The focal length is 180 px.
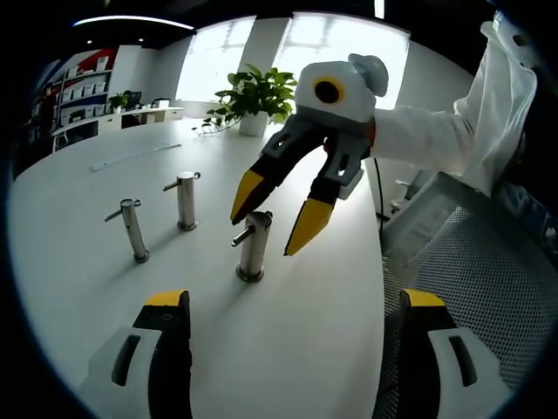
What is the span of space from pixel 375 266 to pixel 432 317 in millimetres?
168

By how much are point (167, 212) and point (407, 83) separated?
9.010 ft

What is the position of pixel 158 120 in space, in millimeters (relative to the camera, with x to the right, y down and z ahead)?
(-2242, -1554, 2233)

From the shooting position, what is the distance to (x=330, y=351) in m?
0.116

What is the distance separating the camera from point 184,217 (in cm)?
18.2

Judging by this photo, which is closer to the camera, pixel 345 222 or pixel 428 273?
pixel 428 273

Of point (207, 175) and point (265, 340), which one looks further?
point (207, 175)

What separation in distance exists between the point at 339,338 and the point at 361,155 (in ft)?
0.539

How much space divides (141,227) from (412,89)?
2.782 m

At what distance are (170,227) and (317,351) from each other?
0.660ft

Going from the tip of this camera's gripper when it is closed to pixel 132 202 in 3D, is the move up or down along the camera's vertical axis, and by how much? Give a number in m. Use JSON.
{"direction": "up", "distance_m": 0.067}

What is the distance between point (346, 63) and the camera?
0.399 ft

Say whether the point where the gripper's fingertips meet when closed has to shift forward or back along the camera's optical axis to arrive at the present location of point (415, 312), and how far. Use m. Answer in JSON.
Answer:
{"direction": "back", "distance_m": 0.045}

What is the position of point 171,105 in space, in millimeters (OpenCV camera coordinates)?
(-2658, -2393, 2944)

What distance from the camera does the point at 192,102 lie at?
2.784 m

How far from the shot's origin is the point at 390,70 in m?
1.617

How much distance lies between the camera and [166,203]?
21.8 cm

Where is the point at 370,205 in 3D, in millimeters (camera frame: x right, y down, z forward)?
(191, -18, 418)

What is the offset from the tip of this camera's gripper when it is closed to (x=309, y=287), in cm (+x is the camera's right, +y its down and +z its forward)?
(1.5, 1.6, 5.7)

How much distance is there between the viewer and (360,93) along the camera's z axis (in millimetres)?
123

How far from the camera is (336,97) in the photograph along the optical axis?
0.429ft

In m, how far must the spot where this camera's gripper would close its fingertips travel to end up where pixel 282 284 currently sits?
0.055

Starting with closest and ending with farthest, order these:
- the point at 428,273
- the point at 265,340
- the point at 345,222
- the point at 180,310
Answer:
the point at 180,310 → the point at 265,340 → the point at 428,273 → the point at 345,222

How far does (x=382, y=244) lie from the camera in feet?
0.984

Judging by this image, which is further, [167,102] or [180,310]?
[167,102]

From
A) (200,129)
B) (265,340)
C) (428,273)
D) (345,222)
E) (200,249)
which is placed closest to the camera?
(265,340)

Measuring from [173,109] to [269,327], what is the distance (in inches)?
132.90
